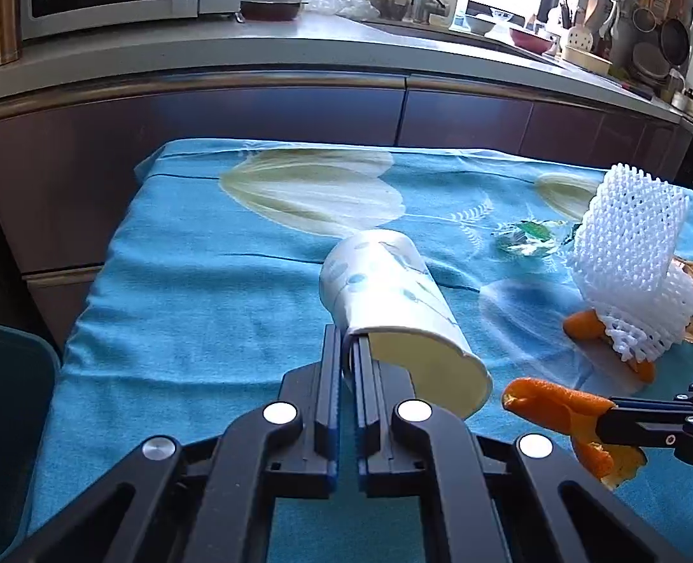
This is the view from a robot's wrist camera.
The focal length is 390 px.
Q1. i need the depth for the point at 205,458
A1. Depth: 77 mm.

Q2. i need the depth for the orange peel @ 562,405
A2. Depth: 152 mm.

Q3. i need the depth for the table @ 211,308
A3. Depth: 216 mm.

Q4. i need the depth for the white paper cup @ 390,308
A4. Depth: 126 mm.

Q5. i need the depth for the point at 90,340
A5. Depth: 179 mm.

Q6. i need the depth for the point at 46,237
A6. Depth: 517 mm.

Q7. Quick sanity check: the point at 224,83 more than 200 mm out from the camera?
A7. Yes.

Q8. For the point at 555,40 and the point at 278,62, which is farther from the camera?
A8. The point at 555,40, I'd say.

